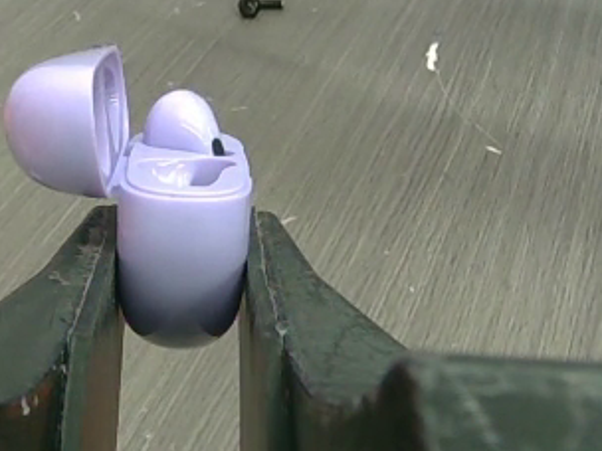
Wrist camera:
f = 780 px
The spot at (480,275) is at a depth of 0.378 m.
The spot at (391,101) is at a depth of 0.465 m.
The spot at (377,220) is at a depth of 0.399 m.
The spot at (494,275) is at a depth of 0.378 m.
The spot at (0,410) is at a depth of 0.049 m.
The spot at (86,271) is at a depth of 0.107 m.
